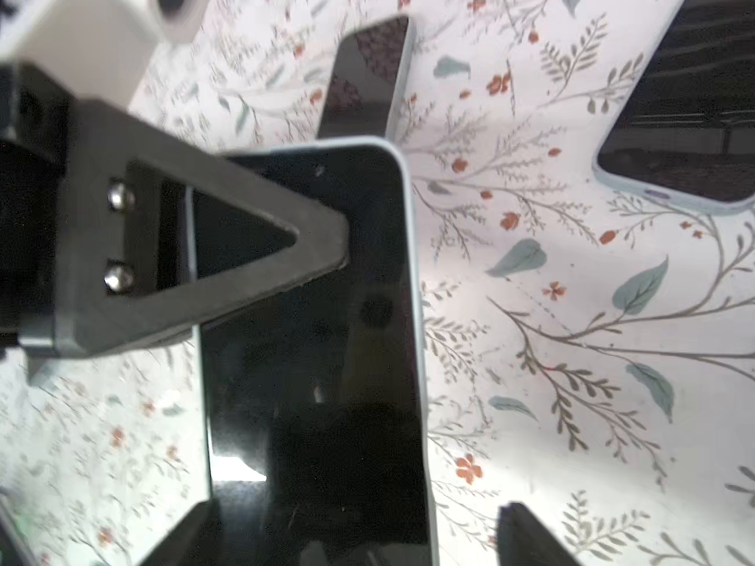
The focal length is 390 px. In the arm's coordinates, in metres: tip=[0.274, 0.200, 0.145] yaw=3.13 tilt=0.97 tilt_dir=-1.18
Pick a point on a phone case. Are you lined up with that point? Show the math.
Phone case: at (415, 280)
Where the gripper would land if lowered straight down: (412, 513)
Offset right in the image ≈ 0.013 m
Offset up in the image ≈ 0.066 m
Image right, in the arm's axes = (cos(yaw), sin(yaw)) = (cos(3.13), sin(3.13)) = (-1.000, 0.012)
Image up, in the arm's axes = (-sin(yaw), cos(yaw)) = (-0.012, -1.000)
Move = offset right * image right + offset up * image up = 0.013 * (-1.000, 0.012) + 0.066 * (-0.012, -1.000) = (-0.014, -0.066) m
Target = tip + move = (0.274, 0.200) + (-0.014, -0.066) = (0.260, 0.134) m
Distance to move = sqrt((-0.014)^2 + (-0.066)^2) = 0.067 m
Lined up (within 0.02 m)? 0.067 >= 0.02, so no
